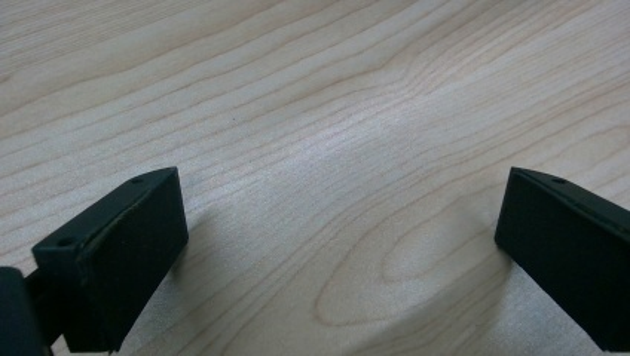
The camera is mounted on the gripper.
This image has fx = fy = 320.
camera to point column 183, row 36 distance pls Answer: 15.3 cm
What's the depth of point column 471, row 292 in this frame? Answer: 11.0 cm
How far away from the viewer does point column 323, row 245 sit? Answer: 11.5 cm
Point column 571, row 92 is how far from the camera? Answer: 14.4 cm
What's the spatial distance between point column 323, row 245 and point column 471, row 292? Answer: 5.3 cm
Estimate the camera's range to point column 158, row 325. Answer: 9.0 cm
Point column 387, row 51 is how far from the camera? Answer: 15.0 cm
